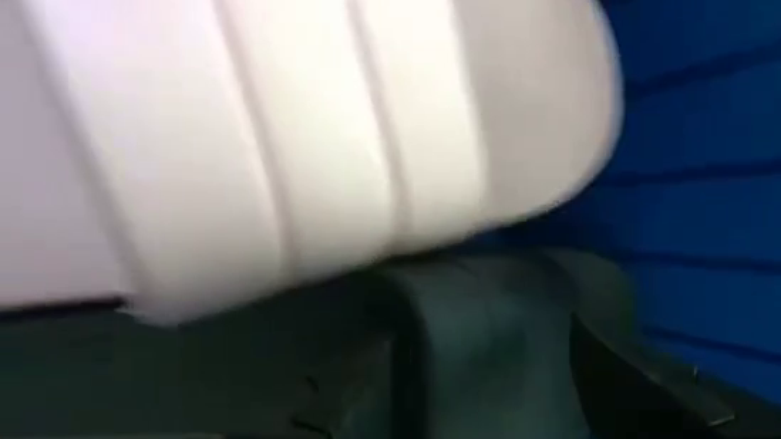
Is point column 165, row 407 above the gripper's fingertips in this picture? no
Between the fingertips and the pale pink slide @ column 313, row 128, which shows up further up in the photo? the pale pink slide @ column 313, row 128
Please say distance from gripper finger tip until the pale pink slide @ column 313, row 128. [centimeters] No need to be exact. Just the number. 6
